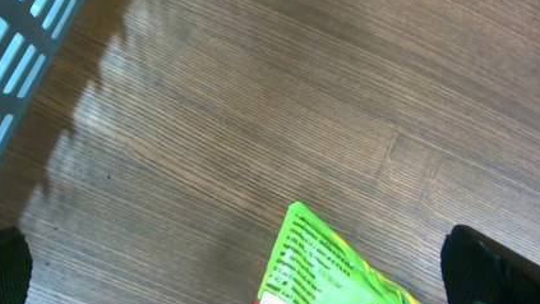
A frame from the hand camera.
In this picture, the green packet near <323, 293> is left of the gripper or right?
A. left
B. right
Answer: B. right
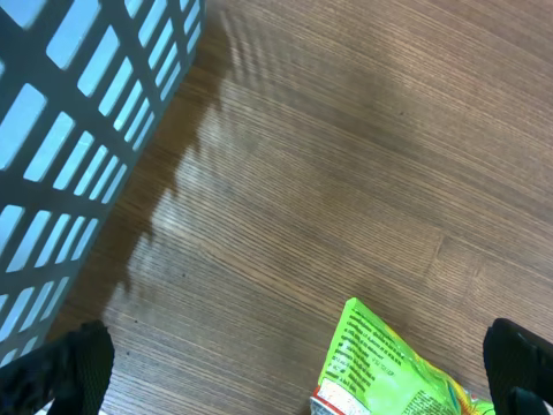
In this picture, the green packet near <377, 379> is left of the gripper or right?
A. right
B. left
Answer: A. right
